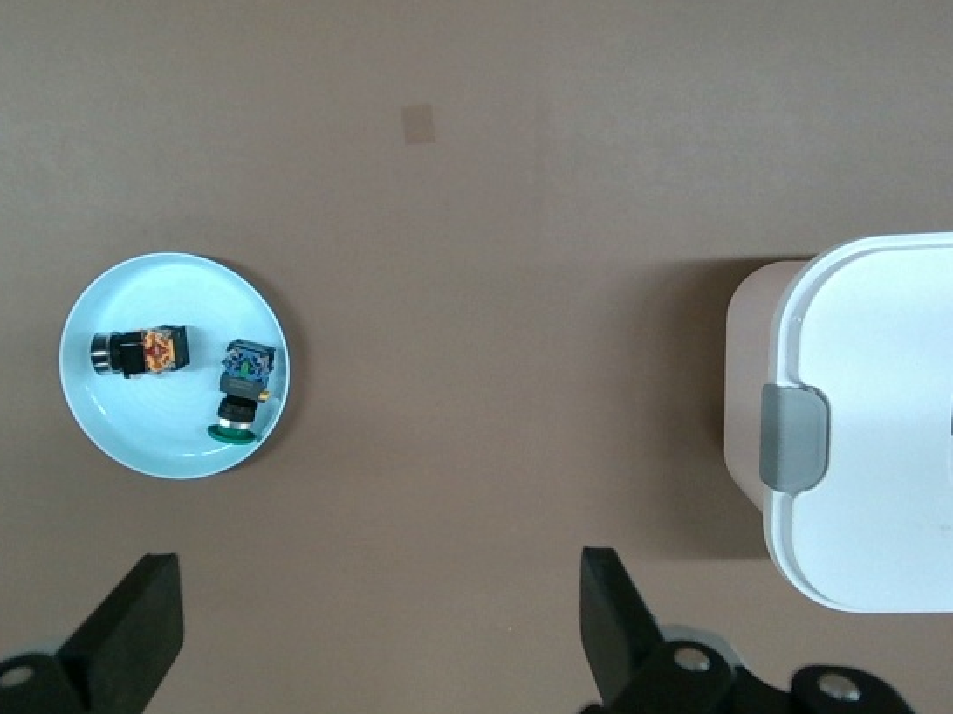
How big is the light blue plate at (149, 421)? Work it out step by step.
Actual size ~ 18.5 cm
Edge pixels: (60, 365), (288, 365)
Size in pixels = 288 - 60 = 228 px
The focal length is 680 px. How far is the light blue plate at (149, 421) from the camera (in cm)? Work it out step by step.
Depth = focal length * actual size / size in pixels = 680 * 18.5 / 228 = 55.2 cm
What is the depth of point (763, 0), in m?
0.52
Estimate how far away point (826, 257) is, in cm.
39.5
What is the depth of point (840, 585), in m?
0.42
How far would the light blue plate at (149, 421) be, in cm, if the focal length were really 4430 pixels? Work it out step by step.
Depth = focal length * actual size / size in pixels = 4430 * 18.5 / 228 = 359.5 cm
